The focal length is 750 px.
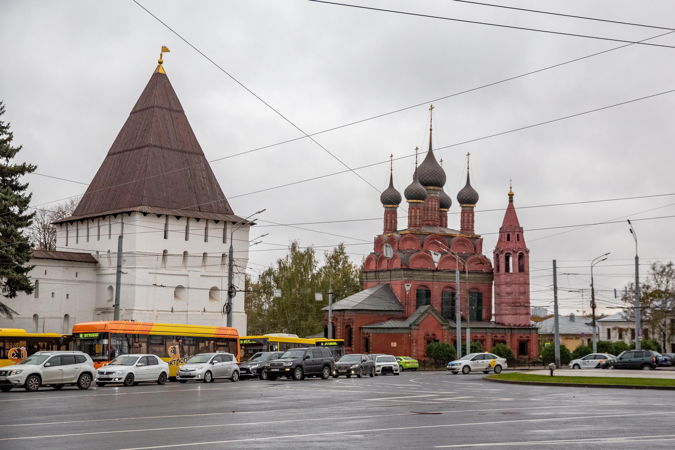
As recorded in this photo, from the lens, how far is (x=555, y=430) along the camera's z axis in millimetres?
12180

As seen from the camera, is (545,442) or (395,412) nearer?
(545,442)

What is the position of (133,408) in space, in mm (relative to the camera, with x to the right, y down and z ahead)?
(-4361, 3929, 16156)

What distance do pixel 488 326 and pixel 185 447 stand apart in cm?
5895

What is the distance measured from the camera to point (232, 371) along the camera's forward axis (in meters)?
30.6

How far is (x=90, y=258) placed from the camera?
4900 cm

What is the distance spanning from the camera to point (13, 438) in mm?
10844

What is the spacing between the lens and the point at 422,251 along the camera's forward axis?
67.2 m

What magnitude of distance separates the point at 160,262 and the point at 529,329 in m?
35.6

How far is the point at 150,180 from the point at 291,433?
131ft

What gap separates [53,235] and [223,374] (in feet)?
125

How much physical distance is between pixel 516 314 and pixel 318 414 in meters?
55.8

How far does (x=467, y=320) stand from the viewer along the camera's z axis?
5722 cm

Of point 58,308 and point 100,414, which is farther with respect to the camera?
point 58,308

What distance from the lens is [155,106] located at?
53.2m

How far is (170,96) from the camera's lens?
5475 centimetres

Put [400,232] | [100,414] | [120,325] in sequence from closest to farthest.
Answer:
[100,414] → [120,325] → [400,232]

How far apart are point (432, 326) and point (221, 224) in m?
20.5

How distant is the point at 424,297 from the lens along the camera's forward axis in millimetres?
66750

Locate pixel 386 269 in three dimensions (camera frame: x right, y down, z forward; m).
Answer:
(4.40, 4.03, 68.25)

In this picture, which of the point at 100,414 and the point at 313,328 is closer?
the point at 100,414

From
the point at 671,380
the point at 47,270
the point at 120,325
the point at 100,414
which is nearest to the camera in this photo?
the point at 100,414

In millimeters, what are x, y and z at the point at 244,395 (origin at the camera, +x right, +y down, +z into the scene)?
(-2601, 4740, 21000)
